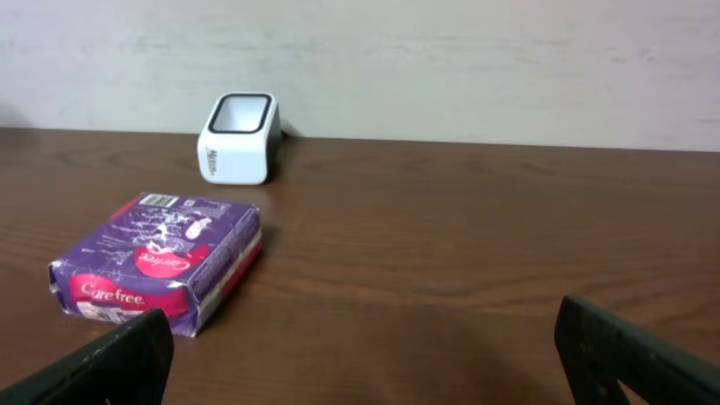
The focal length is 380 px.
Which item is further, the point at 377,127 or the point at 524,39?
the point at 377,127

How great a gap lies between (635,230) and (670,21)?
0.975ft

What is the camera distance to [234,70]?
57.4cm

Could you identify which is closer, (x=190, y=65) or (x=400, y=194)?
(x=400, y=194)

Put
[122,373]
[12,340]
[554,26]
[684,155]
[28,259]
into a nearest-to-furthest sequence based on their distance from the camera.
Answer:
[122,373], [12,340], [28,259], [554,26], [684,155]

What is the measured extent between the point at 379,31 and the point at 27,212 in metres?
0.49

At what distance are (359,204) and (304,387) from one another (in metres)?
0.23

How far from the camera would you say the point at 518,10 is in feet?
1.63

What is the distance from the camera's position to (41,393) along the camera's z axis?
59 mm

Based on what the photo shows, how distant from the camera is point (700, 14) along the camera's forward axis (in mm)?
484

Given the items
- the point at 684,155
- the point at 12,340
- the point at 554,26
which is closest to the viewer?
the point at 12,340

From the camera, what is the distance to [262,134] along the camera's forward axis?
46.2 cm

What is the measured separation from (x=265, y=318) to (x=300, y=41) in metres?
0.40

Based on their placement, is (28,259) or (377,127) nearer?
(28,259)

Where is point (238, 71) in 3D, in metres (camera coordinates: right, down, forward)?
(-0.185, -0.199, 0.574)

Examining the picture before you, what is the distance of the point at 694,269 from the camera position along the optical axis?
35.1 cm

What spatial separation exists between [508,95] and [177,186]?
18.75 inches

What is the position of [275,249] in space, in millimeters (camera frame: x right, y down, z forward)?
(-84, 46, 382)

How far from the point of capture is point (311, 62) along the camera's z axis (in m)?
0.56

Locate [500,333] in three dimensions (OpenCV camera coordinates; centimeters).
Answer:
(10.7, 10.0, 29.2)

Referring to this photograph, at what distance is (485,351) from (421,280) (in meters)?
0.08

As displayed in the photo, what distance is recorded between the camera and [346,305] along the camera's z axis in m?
0.32

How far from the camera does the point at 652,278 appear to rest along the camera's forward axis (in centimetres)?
34.1
